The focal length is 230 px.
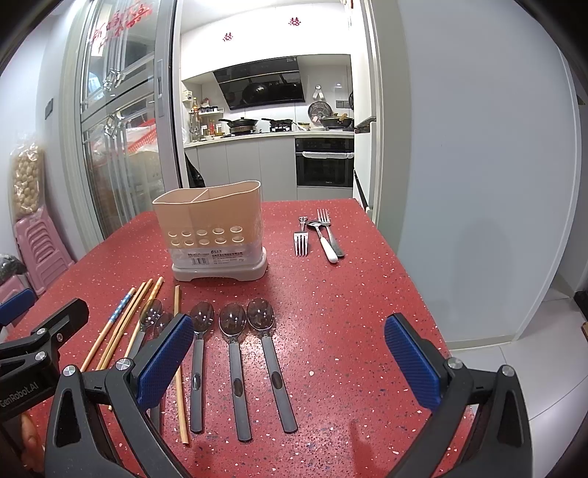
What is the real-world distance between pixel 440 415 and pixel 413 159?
1.781ft

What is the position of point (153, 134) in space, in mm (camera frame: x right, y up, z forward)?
(-555, 485, 726)

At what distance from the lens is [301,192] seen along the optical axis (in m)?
2.084

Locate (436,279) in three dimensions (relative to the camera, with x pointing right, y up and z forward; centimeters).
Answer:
(45.0, -8.7, 57.7)

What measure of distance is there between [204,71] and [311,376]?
268.6cm

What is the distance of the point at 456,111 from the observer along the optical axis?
1.131ft

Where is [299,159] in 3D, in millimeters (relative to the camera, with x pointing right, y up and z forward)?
(105, 831, 1929)

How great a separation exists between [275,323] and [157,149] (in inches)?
35.64

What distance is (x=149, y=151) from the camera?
75.9 cm

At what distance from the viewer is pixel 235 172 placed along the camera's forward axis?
2.130 m

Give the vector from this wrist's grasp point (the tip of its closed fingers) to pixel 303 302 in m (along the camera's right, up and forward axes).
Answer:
(0.020, -0.030, 0.157)

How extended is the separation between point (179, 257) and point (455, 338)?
971 mm

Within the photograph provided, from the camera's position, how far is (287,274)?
34.3 centimetres

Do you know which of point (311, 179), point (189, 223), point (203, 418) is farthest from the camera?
point (311, 179)

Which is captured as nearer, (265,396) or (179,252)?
(265,396)

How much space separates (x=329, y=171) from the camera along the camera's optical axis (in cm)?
192.7

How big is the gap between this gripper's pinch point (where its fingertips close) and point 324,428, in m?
0.114

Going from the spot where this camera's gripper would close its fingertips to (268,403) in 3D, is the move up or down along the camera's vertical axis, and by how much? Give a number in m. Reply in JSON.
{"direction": "down", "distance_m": 0.098}

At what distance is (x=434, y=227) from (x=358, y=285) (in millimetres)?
365

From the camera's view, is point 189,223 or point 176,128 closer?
point 189,223

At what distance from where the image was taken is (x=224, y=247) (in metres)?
0.308

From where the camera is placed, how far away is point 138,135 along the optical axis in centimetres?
70.3

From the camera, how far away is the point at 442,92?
1.097 feet

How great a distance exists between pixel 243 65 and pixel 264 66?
223 mm

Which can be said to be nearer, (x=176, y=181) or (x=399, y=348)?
(x=399, y=348)

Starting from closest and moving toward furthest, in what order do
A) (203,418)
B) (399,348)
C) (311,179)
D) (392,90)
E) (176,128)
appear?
(399,348), (203,418), (392,90), (176,128), (311,179)

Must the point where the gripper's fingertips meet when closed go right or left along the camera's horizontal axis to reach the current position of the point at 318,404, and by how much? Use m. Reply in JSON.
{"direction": "right", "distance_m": 0.026}
